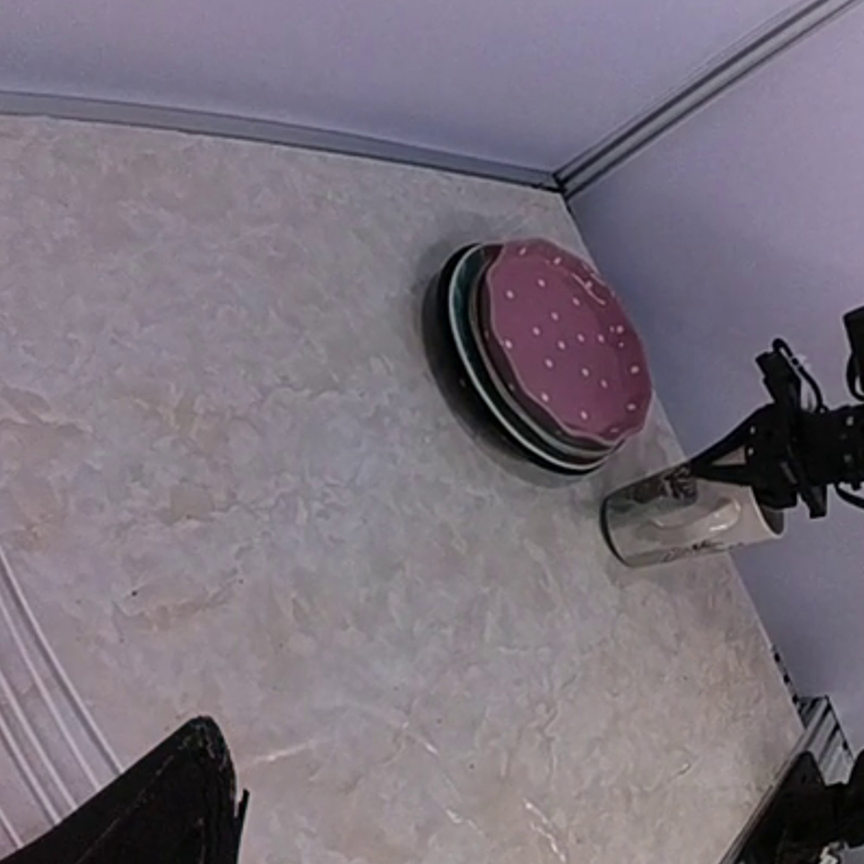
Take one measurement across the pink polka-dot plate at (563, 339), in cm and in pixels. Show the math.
Real size ≈ 19.2 cm
Opposite edges: (504, 246), (622, 439)
Size in the image = √((622 - 504)² + (439 - 246)²) = 226 px
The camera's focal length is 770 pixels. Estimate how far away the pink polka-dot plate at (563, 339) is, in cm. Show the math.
Depth = focal length × real size / size in the image = 770 × 19.2 / 226 = 65.4 cm
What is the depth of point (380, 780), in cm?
39.6
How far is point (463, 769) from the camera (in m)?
0.442
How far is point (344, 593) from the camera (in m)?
0.442
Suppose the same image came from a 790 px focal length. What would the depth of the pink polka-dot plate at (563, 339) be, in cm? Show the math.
Depth = focal length × real size / size in the image = 790 × 19.2 / 226 = 67.1 cm
